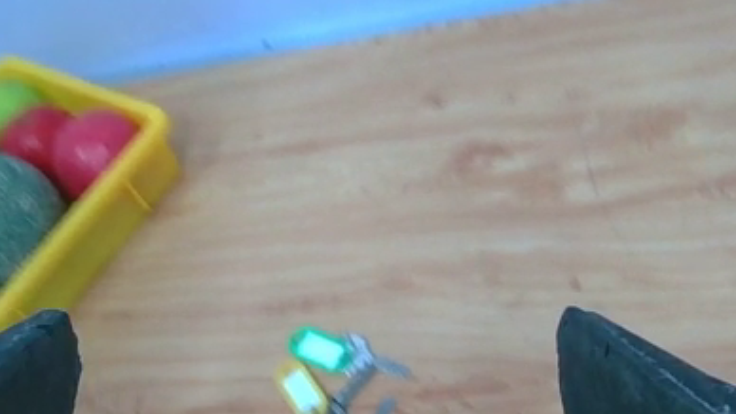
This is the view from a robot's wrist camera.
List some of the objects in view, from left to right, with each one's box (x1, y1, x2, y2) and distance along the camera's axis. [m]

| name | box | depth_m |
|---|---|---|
| red fruit | [47, 110, 137, 201] | 0.626 |
| green key | [290, 327, 357, 374] | 0.527 |

